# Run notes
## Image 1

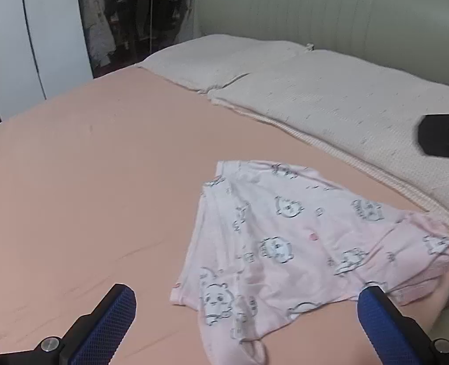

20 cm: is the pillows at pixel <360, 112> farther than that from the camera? Yep.
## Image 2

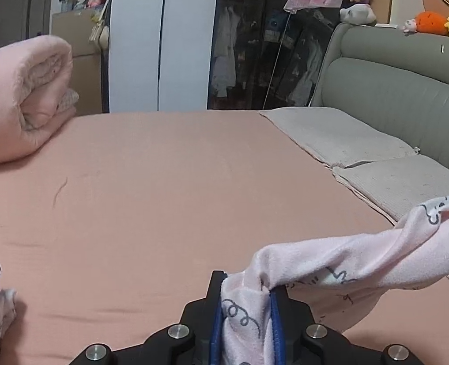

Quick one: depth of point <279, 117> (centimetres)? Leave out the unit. 122.8
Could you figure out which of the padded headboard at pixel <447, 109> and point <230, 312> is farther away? padded headboard at pixel <447, 109>
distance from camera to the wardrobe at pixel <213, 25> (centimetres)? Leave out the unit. 180.6
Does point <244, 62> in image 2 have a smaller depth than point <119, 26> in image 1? Nope.
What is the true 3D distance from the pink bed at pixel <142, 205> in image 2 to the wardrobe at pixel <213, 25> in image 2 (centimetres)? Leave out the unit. 173.9
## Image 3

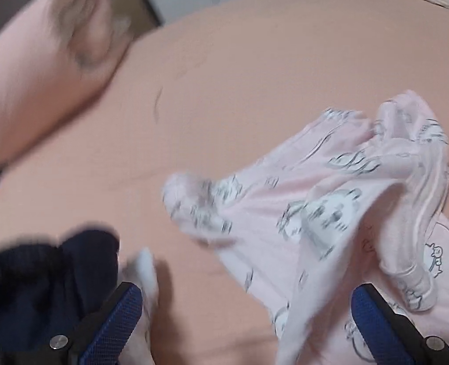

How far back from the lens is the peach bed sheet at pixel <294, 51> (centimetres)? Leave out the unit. 48.5
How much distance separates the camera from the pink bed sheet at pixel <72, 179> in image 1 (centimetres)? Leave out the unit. 46.2
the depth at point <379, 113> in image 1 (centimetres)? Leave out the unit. 44.4
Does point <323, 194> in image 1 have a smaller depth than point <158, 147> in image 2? Yep.
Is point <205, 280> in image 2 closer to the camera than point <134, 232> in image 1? Nope.
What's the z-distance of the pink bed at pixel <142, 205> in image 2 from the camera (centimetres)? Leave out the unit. 57.2
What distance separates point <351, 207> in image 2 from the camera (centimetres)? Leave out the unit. 62.2
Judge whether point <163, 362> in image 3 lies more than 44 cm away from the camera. Nope.
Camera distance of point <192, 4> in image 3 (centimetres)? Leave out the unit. 157.1
